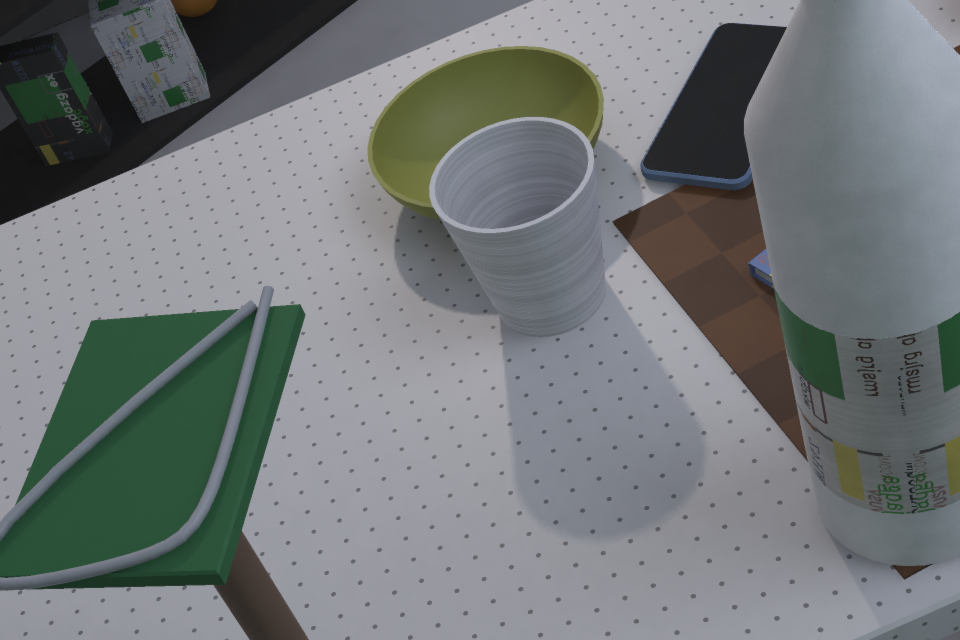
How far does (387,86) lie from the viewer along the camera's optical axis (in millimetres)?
1099

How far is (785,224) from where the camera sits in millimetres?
612

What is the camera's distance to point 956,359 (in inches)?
25.46

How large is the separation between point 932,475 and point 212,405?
0.309 metres

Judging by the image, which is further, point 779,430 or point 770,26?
point 770,26

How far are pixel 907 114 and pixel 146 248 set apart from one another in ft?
1.973

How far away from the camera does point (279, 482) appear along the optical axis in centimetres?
87.8

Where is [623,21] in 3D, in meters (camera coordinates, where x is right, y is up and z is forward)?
(0.095, 0.197, 1.079)

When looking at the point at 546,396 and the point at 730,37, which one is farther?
the point at 730,37

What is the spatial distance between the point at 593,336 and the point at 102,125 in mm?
1440

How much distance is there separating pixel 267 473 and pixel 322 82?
1.368 metres

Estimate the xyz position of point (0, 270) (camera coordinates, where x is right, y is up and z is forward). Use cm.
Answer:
(-31.5, 3.3, 107.2)

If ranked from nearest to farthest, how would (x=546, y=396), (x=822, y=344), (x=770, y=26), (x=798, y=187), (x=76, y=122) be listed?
(x=798, y=187) → (x=822, y=344) → (x=546, y=396) → (x=770, y=26) → (x=76, y=122)

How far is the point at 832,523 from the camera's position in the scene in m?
0.752

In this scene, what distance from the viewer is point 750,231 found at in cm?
91.2

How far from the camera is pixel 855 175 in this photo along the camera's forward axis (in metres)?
0.576

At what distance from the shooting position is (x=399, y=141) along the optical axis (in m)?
1.016

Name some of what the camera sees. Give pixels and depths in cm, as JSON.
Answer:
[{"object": "phone", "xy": [714, 112], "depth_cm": 97.7}]
